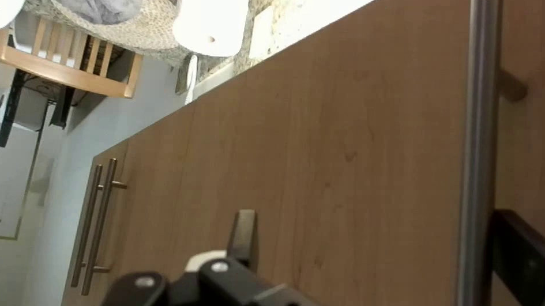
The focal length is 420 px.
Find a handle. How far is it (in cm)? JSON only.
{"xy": [99, 167], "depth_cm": 71.9}
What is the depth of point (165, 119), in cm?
56.3
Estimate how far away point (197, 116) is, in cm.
47.1
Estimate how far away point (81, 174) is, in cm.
287.3
